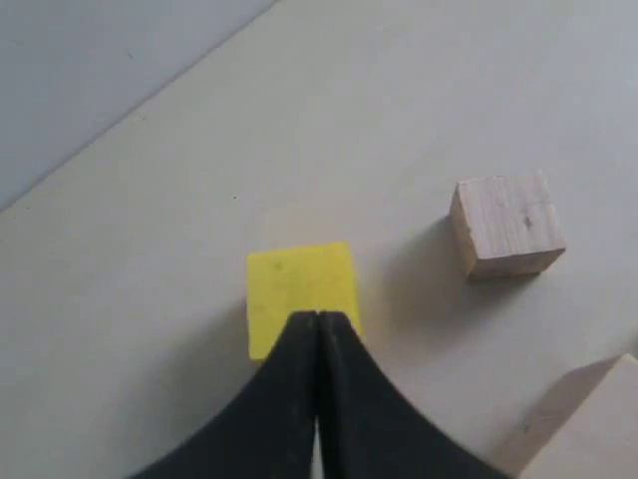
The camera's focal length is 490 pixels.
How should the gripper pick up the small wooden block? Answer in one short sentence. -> Open the fingers, lower them around two opposite sides of the block, and close gently before lifting.
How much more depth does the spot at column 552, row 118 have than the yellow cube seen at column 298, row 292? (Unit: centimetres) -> 8.5 cm
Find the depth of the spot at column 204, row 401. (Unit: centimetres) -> 31.3 cm
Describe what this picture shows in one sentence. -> A black gripper points toward a yellow cube on a pale surface, with a small wooden block to the right and part of another pale block in the lower right corner.
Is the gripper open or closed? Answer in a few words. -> It looks closed.
